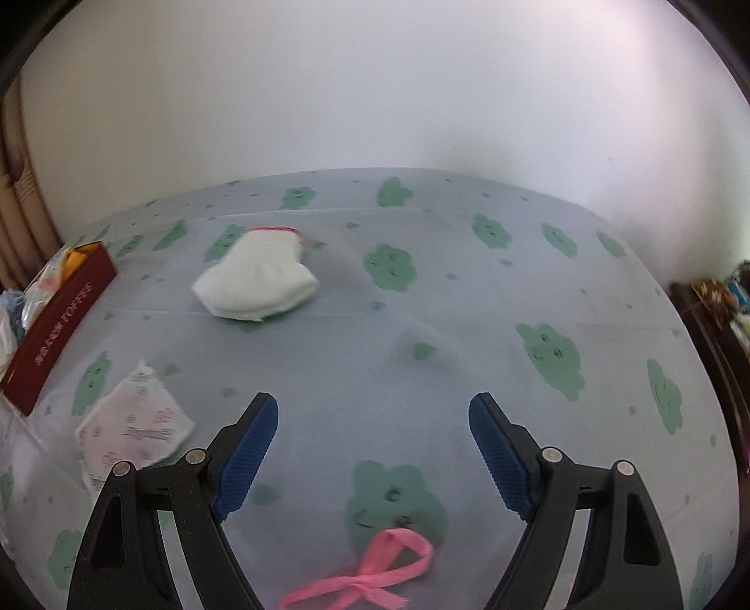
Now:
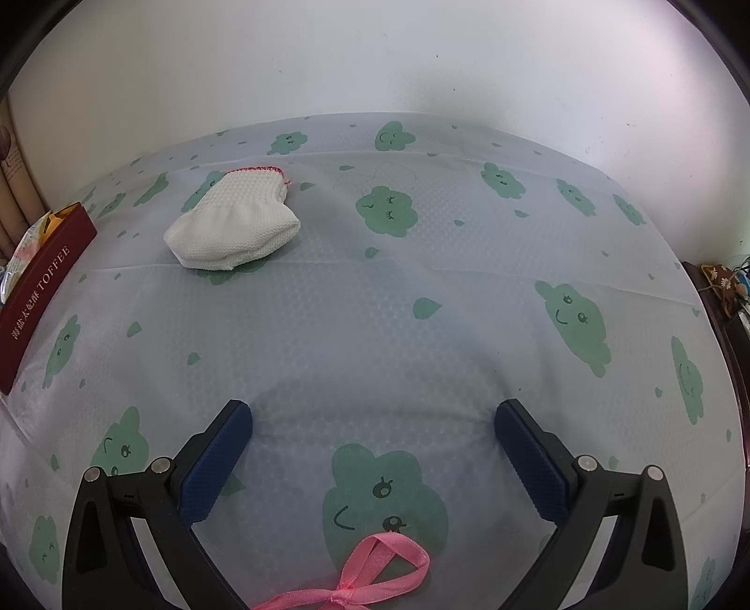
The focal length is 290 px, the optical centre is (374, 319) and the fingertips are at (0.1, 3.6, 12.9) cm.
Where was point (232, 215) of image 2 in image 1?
[258, 273]
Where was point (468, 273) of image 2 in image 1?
[458, 321]
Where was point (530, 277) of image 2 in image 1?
[512, 320]
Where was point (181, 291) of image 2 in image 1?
[214, 338]
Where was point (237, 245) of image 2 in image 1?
[265, 300]
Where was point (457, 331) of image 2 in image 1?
[448, 369]
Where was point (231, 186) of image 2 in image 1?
[254, 245]
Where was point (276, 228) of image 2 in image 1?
[298, 286]
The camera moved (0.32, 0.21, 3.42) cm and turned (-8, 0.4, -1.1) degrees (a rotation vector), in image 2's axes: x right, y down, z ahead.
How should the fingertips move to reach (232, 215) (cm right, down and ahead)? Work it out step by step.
Match in image 1: (258, 273)
Lens distortion: too large to triangulate
Depth by eye: about 15.6 cm
Right of the camera: about -8.8 cm
Down from the camera: about -6.4 cm
Offset = (right, down, depth) - fingertips = (-8.8, -6.4, 15.6) - (0.1, 3.6, 12.9) = (-8.9, -10.0, 2.7) cm
Between the fingers? no
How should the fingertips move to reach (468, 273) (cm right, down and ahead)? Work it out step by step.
Match in image 1: (458, 321)
Lens distortion: too large to triangulate
Depth by eye: about 16.0 cm
Right of the camera: about 5.4 cm
Down from the camera: about -2.6 cm
Offset = (right, down, depth) - fingertips = (5.4, -2.6, 16.0) - (0.1, 3.6, 12.9) = (5.3, -6.2, 3.1) cm
Between the fingers? no
